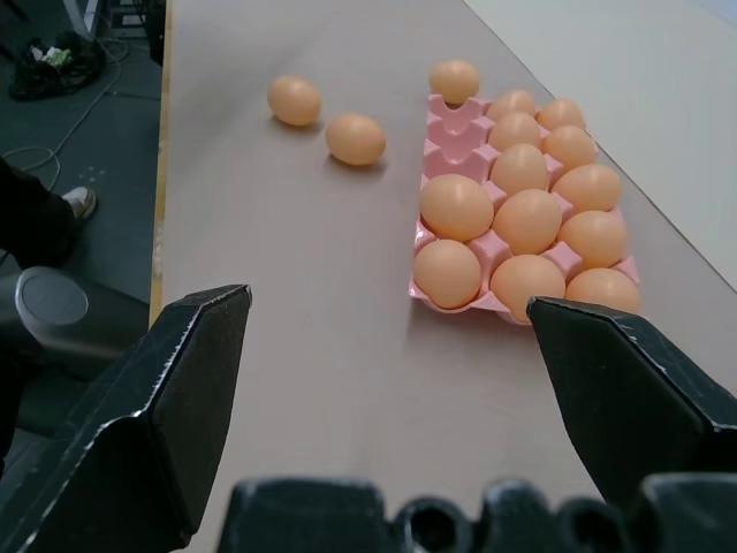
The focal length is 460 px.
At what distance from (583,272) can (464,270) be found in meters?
0.086

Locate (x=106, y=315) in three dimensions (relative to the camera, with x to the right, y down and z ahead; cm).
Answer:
(-25.2, 4.0, 44.3)

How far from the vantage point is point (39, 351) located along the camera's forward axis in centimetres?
41.0

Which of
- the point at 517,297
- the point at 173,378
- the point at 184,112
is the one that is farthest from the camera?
the point at 184,112

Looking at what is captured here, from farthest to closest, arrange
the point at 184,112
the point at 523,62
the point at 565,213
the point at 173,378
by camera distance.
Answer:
the point at 523,62 → the point at 184,112 → the point at 565,213 → the point at 173,378

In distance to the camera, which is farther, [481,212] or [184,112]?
[184,112]

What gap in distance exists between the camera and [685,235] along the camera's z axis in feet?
1.108

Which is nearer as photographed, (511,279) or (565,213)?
(511,279)

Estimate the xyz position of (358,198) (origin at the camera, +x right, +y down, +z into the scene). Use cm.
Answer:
(-0.4, -5.7, 34.6)

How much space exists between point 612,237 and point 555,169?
0.082 m

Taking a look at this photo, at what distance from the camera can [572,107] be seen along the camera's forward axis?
378 millimetres

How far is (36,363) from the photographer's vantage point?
426mm

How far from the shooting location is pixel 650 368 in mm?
64

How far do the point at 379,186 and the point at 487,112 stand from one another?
0.389 feet

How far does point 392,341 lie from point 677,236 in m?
0.239

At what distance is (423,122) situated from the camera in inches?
16.45

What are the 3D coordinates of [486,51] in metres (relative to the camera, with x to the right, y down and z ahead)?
(0.144, -0.261, 0.531)

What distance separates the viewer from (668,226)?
345 mm

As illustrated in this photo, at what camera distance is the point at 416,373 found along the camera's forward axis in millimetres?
251

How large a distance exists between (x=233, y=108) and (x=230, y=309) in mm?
374

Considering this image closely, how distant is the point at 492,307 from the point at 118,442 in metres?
0.223

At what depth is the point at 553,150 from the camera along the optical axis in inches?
13.44

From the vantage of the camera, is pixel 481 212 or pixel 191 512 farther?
pixel 481 212
